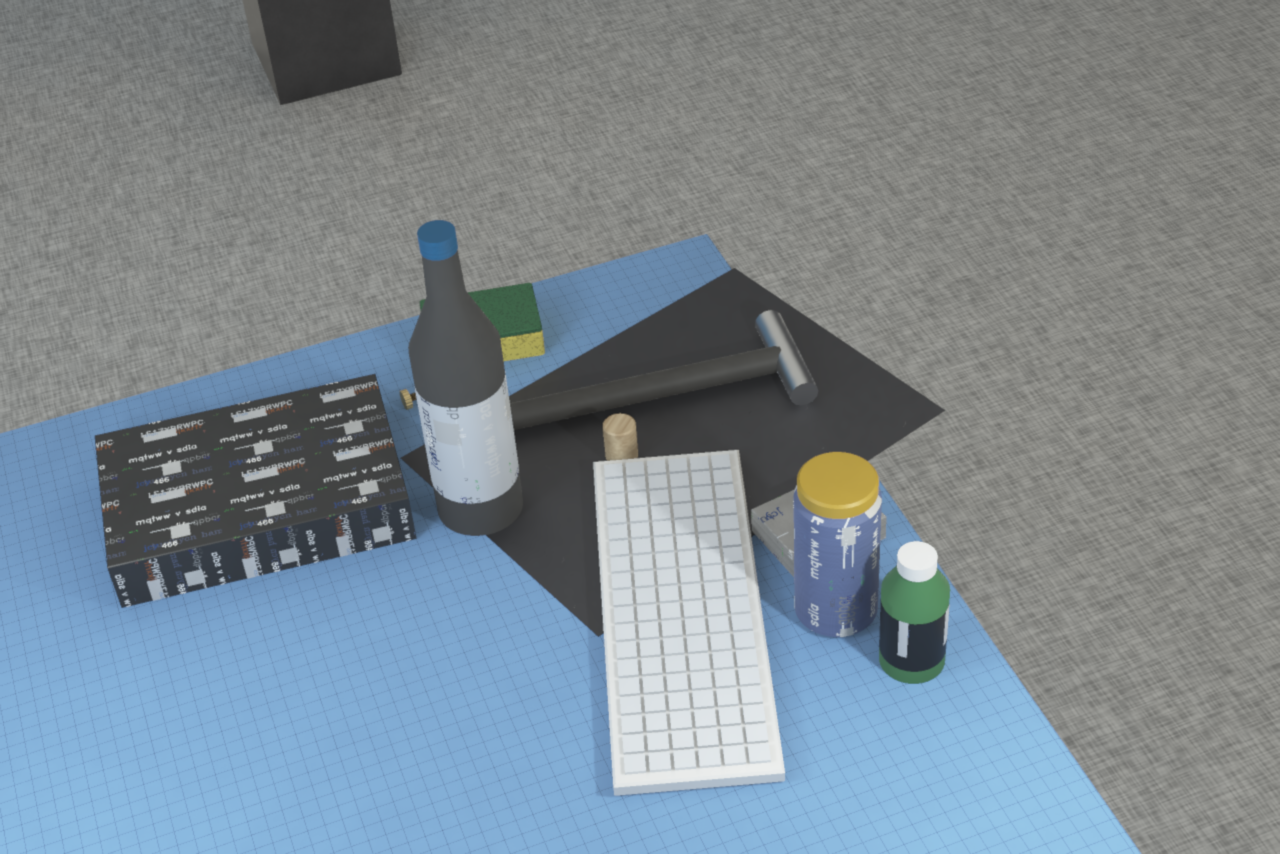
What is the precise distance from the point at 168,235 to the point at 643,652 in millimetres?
1928

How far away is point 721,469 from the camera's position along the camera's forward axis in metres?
1.716

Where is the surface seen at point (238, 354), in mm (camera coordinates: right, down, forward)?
(-620, -112, 3009)

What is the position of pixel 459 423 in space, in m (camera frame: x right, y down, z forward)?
(-0.148, -0.003, 1.603)

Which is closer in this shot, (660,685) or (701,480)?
(660,685)

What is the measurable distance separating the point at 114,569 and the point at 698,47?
2190mm

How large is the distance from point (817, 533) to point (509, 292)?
0.510 m

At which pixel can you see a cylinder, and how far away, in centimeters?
(620, 437), 172.1 centimeters

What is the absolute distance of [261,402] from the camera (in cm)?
176.3

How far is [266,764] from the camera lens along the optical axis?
1.523 metres

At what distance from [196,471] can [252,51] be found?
2.128m

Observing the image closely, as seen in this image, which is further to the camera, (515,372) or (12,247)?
(12,247)

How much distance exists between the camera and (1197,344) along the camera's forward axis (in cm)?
289.4

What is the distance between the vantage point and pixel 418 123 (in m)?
3.452

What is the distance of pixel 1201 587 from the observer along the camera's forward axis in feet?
8.337

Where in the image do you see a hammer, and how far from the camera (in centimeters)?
(681, 380), 179.6 centimeters

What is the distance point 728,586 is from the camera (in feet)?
5.279

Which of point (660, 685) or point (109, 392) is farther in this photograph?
point (109, 392)

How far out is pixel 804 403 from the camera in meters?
1.792
